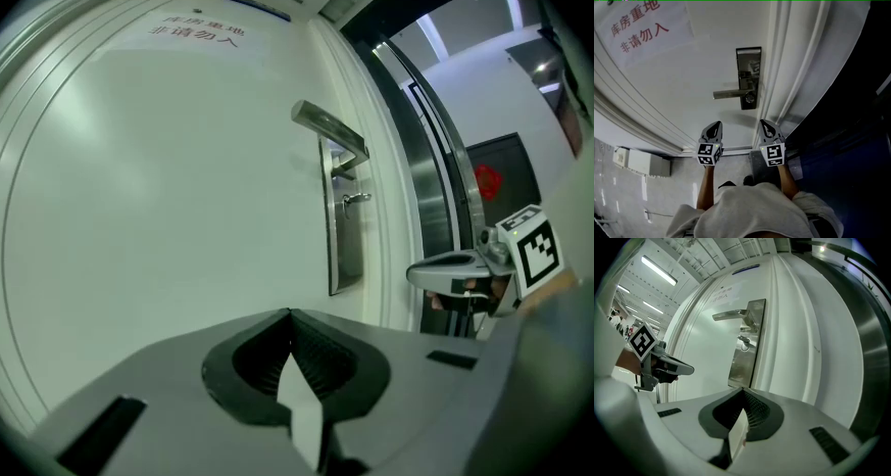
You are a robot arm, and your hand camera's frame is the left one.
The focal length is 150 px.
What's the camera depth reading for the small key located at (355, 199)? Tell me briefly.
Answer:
22.2 centimeters, roughly.
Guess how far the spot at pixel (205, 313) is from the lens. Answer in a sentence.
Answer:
The depth is 12.7 centimeters.
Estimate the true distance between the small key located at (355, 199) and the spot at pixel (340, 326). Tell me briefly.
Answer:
roughly 18.9 centimeters
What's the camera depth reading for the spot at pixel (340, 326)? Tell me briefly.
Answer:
About 8.0 centimeters from the camera.
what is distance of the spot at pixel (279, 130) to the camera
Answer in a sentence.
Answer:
I'd say 19.2 centimeters.
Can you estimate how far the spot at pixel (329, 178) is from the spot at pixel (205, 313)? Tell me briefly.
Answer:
Close to 23.4 centimeters.
